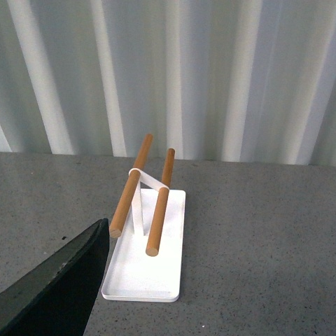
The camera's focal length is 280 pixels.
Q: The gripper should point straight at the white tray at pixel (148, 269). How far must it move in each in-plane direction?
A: Left: 8.1 cm, down: 27.2 cm.
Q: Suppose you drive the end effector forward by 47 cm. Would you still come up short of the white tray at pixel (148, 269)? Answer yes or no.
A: No.
